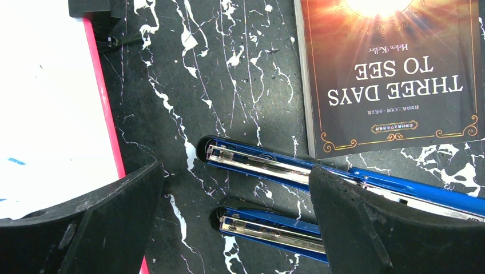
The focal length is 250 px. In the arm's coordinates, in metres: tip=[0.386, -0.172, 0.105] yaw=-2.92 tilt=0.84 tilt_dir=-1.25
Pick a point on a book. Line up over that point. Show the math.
Book: at (391, 60)
Where the gripper would land: (242, 156)
Gap right in the picture ~ 0.124 m
Gap up in the picture ~ 0.083 m
Picture right, in the arm's axes = (cos(yaw), sin(yaw)) = (cos(-2.92), sin(-2.92)) = (-0.976, -0.220)
Picture up, in the arm's axes = (-sin(yaw), cos(yaw)) = (0.220, -0.976)
Move = gap right * picture right + gap up * picture up = 0.124 * (-0.976, -0.220) + 0.083 * (0.220, -0.976) = (-0.103, -0.108) m
Target = tip + move = (0.386, -0.172) + (-0.103, -0.108) = (0.283, -0.280) m
Distance to move = sqrt((-0.103)**2 + (-0.108)**2) = 0.149 m
Lined up to begin with (within 0.02 m)? 0.149 >= 0.02, so no
